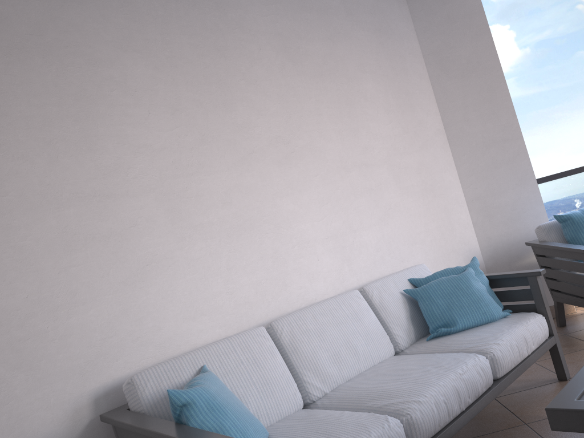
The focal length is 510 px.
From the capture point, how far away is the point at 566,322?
3688 mm

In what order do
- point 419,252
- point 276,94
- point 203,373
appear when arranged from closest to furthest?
1. point 203,373
2. point 276,94
3. point 419,252

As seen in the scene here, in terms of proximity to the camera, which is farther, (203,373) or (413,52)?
(413,52)

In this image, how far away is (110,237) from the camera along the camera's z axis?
6.76 feet

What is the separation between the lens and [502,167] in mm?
4073

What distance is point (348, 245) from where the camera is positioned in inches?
119

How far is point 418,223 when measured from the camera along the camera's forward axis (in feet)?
11.7

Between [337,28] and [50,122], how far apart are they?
2128mm

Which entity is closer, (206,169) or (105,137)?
(105,137)

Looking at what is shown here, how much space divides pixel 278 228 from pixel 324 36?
1449 millimetres

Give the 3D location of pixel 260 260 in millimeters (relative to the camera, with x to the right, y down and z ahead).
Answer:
(-159, 208, 2544)

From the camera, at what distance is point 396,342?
2633 mm

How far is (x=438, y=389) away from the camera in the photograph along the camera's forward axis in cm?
195

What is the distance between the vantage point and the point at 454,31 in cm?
416

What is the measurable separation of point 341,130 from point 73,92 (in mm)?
1664

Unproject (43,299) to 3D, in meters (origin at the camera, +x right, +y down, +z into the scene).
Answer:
(-0.90, 0.29, 1.84)

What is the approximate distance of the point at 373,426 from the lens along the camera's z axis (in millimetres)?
1717

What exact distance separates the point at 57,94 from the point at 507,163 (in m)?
3.36

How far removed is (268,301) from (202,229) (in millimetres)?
496

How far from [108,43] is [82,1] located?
20cm

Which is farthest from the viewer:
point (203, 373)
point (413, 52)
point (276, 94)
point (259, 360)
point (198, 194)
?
point (413, 52)

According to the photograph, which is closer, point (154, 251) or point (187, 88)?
point (154, 251)

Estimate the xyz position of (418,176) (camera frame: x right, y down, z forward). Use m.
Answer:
(0.93, -0.31, 3.69)
